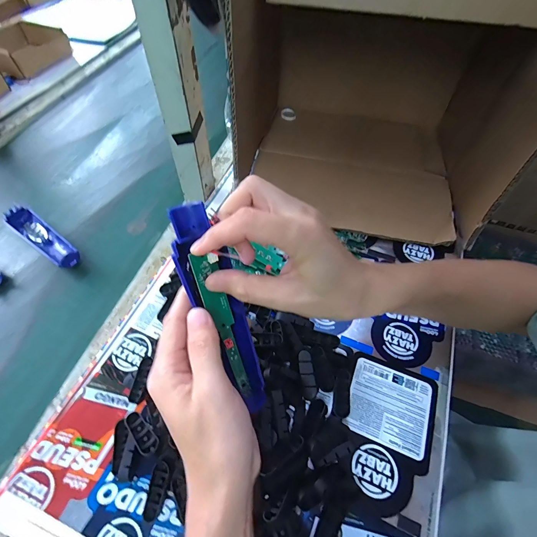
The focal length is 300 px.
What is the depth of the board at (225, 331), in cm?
23.8
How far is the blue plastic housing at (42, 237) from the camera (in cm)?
44.4
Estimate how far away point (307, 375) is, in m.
0.314
